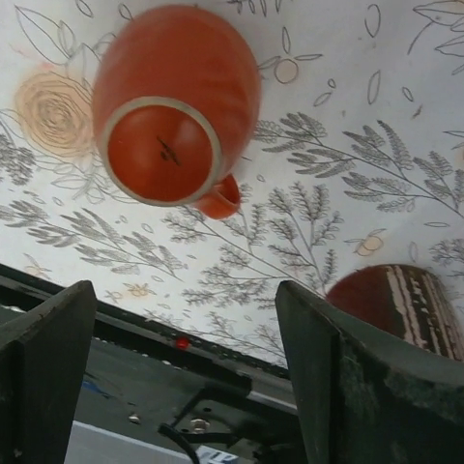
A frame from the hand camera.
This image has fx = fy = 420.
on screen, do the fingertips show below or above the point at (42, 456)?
above

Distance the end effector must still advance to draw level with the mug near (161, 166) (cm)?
1.3 centimetres

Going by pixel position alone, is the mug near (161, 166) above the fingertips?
yes

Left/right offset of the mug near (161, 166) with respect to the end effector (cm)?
left by 0.7 centimetres

